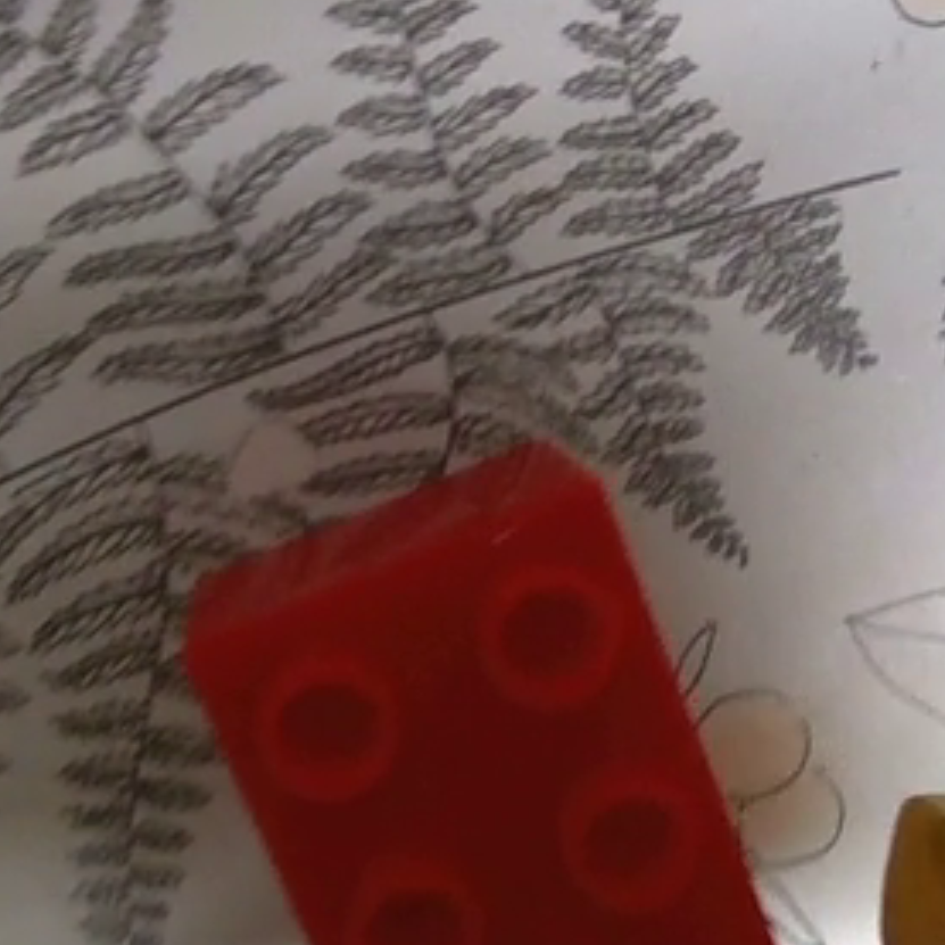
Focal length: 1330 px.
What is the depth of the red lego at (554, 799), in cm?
9.4
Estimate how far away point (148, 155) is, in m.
0.106
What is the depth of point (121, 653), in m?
0.111
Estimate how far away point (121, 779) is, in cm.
11.2
